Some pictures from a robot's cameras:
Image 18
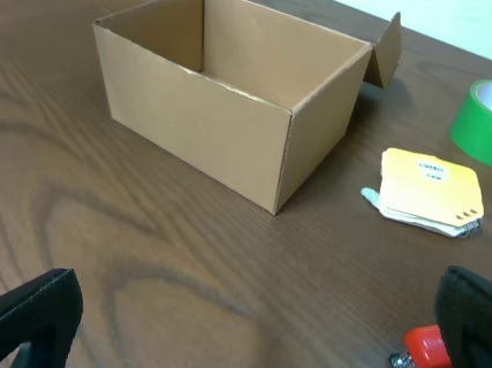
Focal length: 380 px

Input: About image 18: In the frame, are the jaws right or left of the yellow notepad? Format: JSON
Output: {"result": "left"}
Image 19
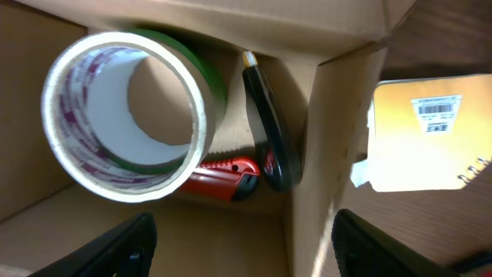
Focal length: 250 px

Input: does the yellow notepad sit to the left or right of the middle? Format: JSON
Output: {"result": "right"}
